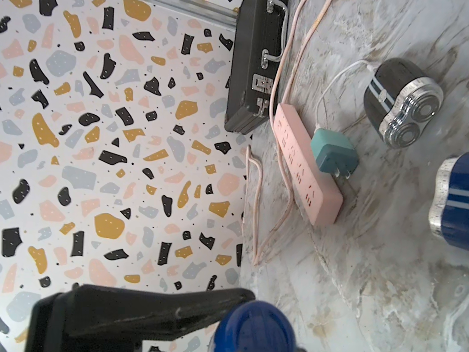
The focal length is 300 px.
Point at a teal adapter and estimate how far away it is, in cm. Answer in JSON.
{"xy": [334, 155], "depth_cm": 31.7}
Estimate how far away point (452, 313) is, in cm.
21.0
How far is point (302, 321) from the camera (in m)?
0.407
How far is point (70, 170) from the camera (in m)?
0.685
